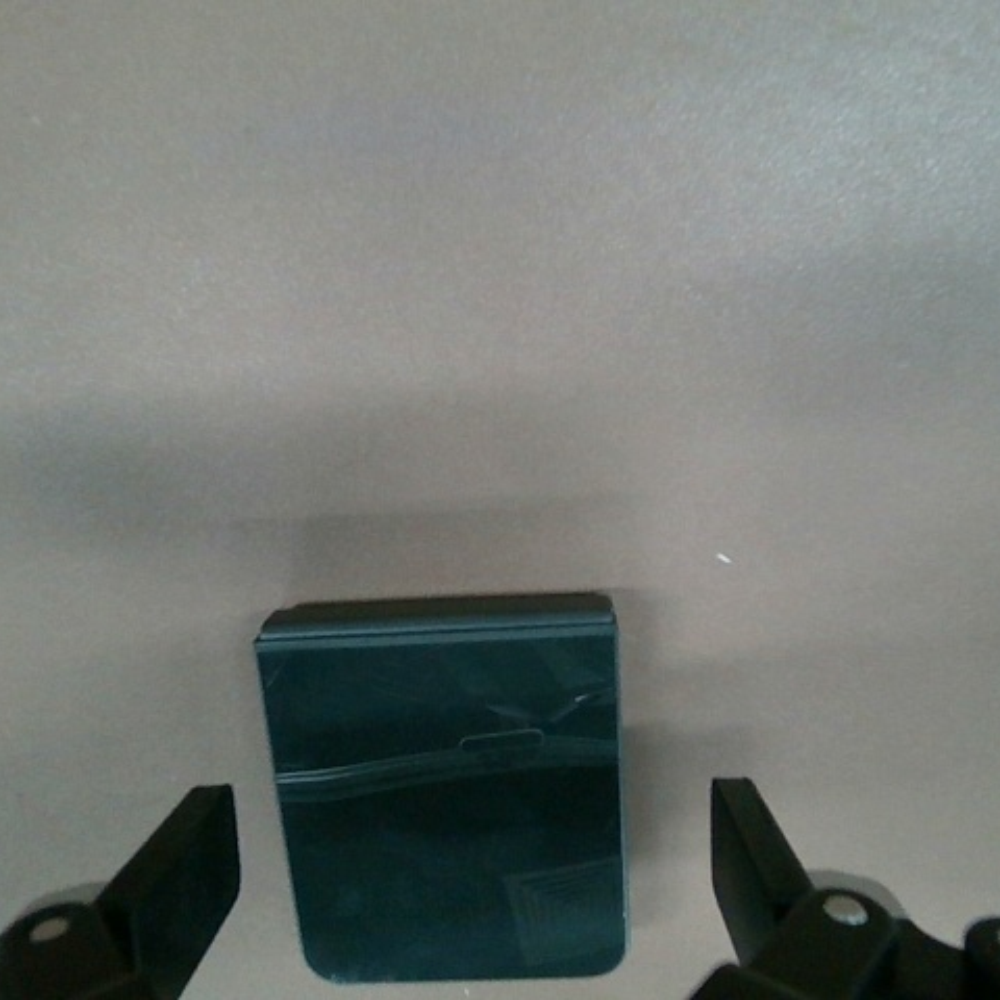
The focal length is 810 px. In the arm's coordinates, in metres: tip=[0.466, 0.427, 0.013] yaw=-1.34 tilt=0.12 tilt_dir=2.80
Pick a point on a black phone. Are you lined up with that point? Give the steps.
Black phone: at (444, 784)
Going straight down, the gripper lands at: (474, 795)
Error right in the image ≈ -0.007 m
Error up in the image ≈ 0.003 m
Image right, in the arm's axes = (cos(yaw), sin(yaw)) = (cos(-1.34), sin(-1.34)) = (0.229, -0.973)
Image up, in the arm's axes = (-sin(yaw), cos(yaw)) = (0.973, 0.229)
Move = error right × image right + error up × image up = -0.007 × (0.229, -0.973) + 0.003 × (0.973, 0.229) = (0.001, 0.007) m
New position = tip + move = (0.466, 0.427) + (0.001, 0.007) = (0.467, 0.434) m
Length of the move = √(0.001² + 0.007²) = 0.007 m
Lined up (within 0.02 m)? 0.007 < 0.02, so yes
